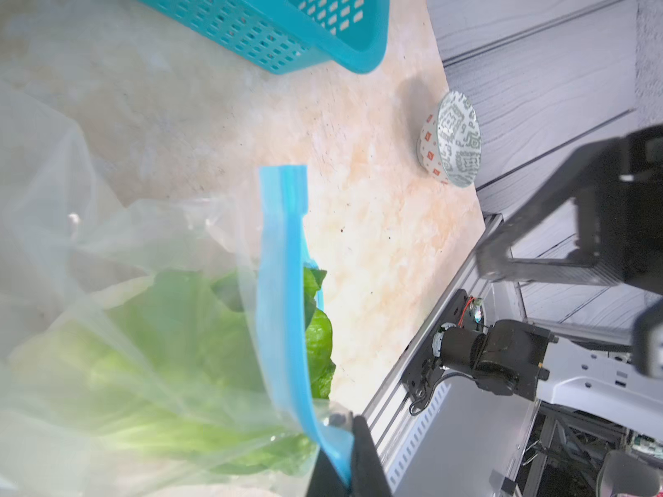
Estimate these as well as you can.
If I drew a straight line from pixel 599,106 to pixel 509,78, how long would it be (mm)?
Just about 130 mm.

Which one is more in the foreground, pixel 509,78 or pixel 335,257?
Pixel 335,257.

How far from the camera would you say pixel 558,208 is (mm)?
About 122 mm from the camera.

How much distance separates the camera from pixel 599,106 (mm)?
I'd estimate 408 mm.

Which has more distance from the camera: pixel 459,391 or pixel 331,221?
Pixel 459,391 lies farther out.

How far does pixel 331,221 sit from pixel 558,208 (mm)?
Approximately 213 mm.

